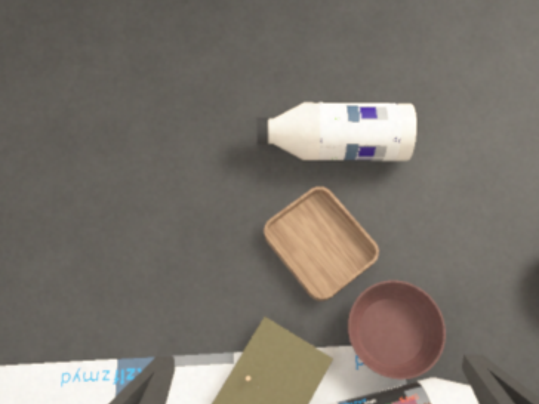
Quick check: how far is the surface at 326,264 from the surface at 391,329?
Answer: approx. 92 millimetres
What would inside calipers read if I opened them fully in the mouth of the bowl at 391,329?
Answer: approx. 89 millimetres
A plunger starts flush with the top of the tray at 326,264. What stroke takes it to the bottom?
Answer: approx. 13 millimetres
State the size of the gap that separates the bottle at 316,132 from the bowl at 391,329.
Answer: approx. 134 millimetres
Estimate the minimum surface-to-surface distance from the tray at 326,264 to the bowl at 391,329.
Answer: approx. 19 millimetres
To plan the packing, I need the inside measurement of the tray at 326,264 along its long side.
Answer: approx. 97 millimetres
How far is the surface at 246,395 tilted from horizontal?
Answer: approx. 0°
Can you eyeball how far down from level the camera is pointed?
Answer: approx. 68°
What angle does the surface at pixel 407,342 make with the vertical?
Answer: approx. 90°
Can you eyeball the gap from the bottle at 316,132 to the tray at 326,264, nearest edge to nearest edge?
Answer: approx. 31 millimetres
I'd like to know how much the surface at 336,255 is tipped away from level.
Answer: approx. 0°
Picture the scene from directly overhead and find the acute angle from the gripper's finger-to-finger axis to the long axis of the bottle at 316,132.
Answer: approx. 1°
